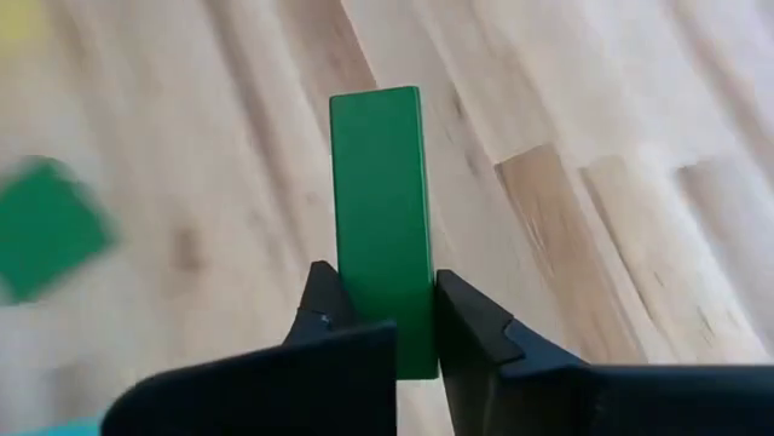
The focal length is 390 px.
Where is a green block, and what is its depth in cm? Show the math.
Position in the image: (382, 218)
Edges: (336, 238), (428, 232)
Span in the image = √((428 - 336)² + (238 - 232)²) = 92 px
Physical span ≈ 2.2 cm
Distance from the camera = focal length · physical span / span in the image = 390 · 2.2 / 92 = 9.3 cm
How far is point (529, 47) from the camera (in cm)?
24.3
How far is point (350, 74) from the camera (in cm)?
25.4
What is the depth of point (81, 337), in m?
0.253
